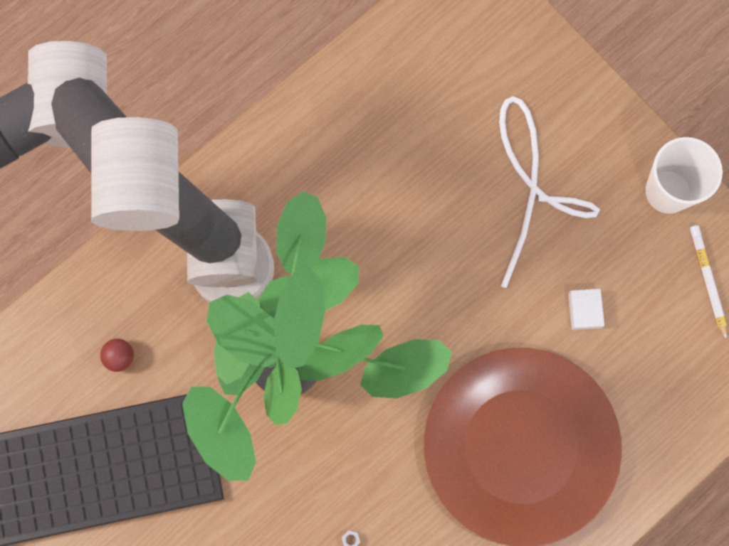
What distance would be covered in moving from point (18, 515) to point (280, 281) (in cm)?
42.4

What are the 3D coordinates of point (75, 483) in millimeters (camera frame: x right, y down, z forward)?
(-336, 246, 1476)

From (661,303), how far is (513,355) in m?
0.195

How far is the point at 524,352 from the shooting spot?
151.2 centimetres

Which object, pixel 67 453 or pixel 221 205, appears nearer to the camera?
pixel 221 205

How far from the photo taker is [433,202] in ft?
5.133

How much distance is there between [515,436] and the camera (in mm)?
1504

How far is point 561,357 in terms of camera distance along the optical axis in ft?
4.954

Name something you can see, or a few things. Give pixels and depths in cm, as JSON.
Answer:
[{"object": "ball", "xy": [117, 355], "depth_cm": 148.4}]

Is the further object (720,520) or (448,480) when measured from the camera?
(720,520)

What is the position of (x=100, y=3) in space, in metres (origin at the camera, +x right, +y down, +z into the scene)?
(-0.516, -0.529, 2.482)

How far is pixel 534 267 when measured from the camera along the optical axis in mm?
1550

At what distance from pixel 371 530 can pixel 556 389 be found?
0.276 m

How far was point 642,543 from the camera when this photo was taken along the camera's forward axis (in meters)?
2.286

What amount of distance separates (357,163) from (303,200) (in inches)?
11.57

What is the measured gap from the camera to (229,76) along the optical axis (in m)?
2.455

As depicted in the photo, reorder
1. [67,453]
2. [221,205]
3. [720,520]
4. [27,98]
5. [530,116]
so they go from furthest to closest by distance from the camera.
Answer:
[720,520], [530,116], [67,453], [221,205], [27,98]

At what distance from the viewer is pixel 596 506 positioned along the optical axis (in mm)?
1477
